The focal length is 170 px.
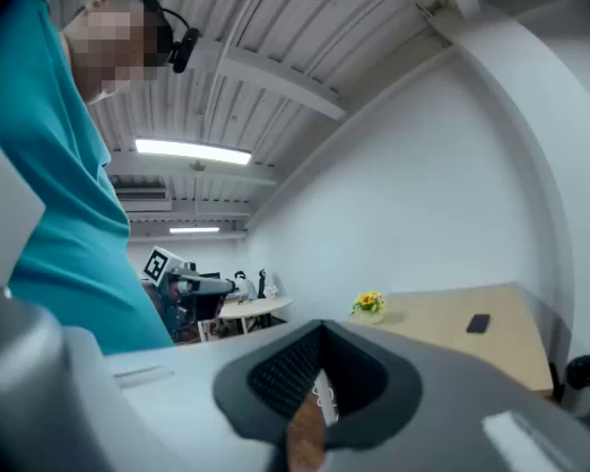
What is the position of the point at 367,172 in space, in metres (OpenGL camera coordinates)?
(0.705, 0.642, -1.536)

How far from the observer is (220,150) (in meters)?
1.615

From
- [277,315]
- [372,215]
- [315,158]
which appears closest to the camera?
[372,215]

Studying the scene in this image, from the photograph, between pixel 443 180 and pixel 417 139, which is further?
pixel 417 139

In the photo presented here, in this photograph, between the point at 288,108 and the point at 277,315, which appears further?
the point at 277,315

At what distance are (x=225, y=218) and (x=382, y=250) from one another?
489.1cm

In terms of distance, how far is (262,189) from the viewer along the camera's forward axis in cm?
365.6

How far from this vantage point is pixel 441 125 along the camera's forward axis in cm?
88.5

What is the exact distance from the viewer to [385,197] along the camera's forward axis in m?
1.380

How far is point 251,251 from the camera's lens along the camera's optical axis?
188.80 inches

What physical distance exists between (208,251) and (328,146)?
4580 millimetres

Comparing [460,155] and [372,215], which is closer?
[460,155]

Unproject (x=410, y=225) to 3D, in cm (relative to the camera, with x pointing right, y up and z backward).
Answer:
(93.2, 9.5, -119.0)

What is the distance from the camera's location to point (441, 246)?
3.197ft

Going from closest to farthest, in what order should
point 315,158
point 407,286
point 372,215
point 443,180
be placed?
point 443,180 → point 407,286 → point 372,215 → point 315,158

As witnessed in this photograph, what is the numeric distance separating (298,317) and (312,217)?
1.754 metres

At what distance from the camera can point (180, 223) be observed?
15.450 ft

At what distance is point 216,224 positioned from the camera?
206.69 inches

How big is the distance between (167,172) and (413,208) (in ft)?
9.855

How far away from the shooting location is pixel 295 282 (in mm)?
2816

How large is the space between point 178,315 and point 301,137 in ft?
8.509

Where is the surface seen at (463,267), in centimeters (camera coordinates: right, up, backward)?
(115.1, -20.9, -82.7)

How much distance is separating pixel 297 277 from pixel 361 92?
2627 millimetres
